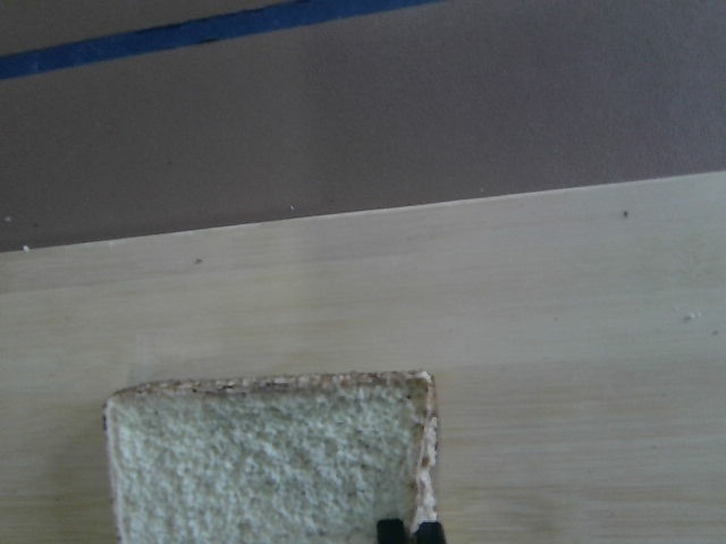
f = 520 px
pixel <647, 356> distance from lens (millimeters):
168
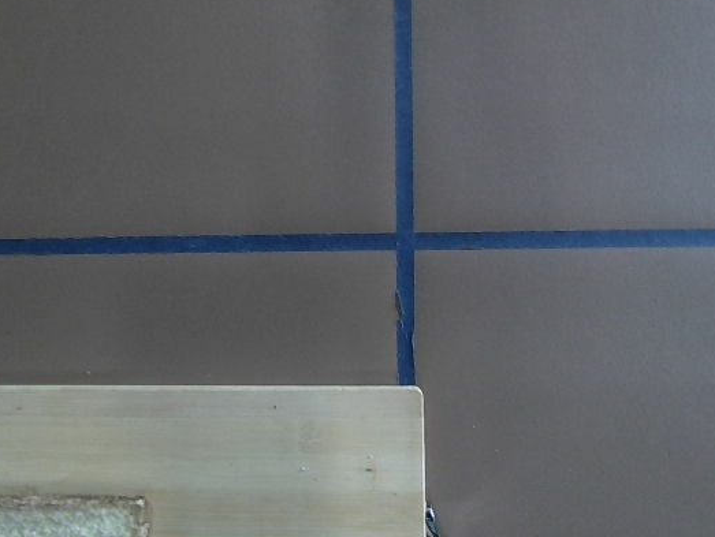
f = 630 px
pixel <574, 49> distance from lens (millimeters):
377
